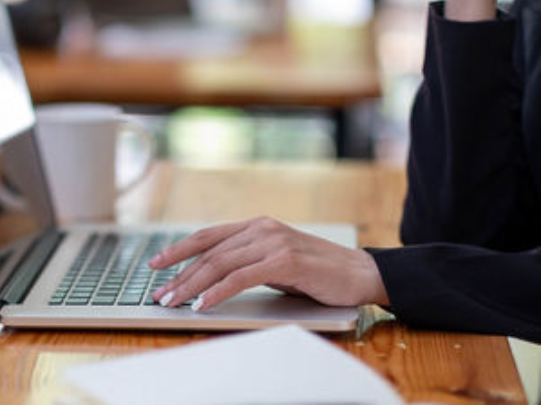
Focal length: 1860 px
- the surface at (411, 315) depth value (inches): 47
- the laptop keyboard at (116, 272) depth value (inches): 51
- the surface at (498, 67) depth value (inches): 54
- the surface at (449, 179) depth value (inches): 55
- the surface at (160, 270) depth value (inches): 51
